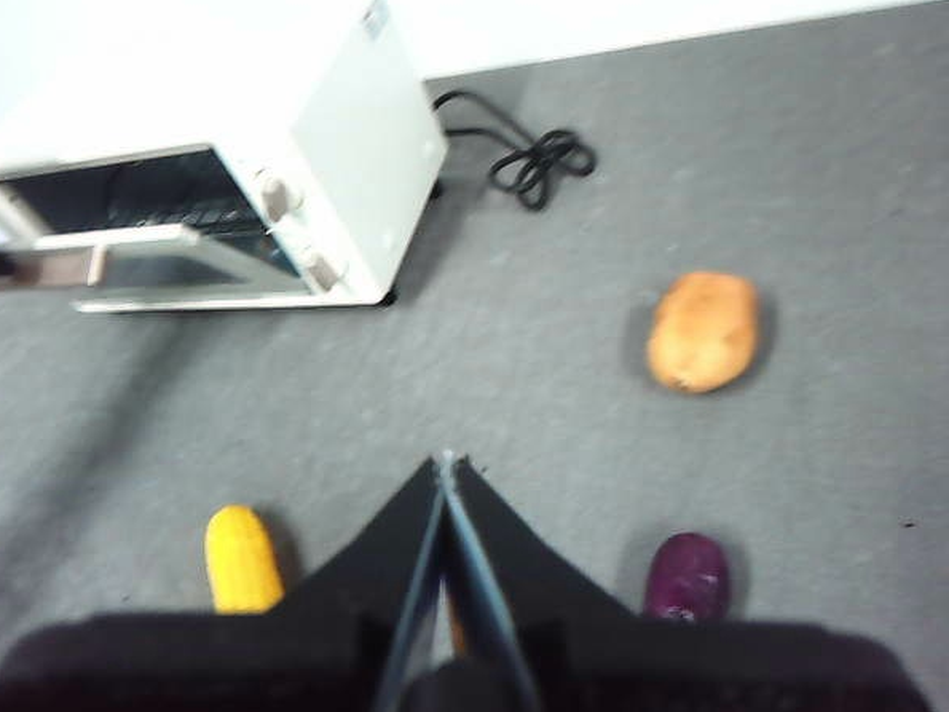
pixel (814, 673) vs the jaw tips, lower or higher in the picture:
lower
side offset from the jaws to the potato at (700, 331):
right by 0.157 m
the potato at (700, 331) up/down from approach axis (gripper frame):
down by 0.089 m
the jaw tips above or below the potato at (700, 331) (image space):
below
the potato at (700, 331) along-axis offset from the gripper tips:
0.305 m
